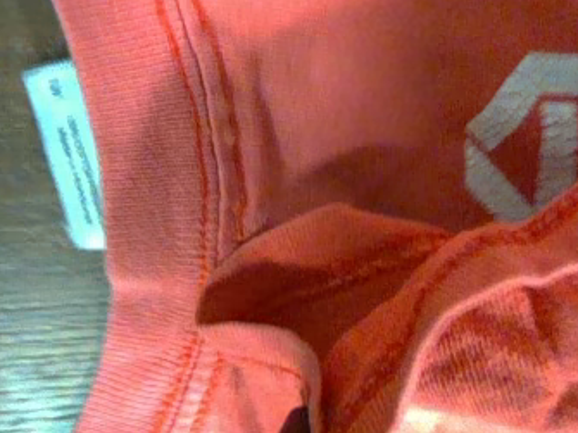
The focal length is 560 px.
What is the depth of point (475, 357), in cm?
11.1
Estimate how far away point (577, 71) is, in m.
0.106
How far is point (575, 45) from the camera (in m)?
0.105
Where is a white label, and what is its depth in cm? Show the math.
Pixel: (64, 150)
Edges: (46, 63), (98, 251)
Size in the image = √((98 - 46)² + (251 - 63)²) = 195 px
True size ≈ 3.5 cm
Depth = focal length · true size / size in the image = 560 · 3.5 / 195 = 10.1 cm
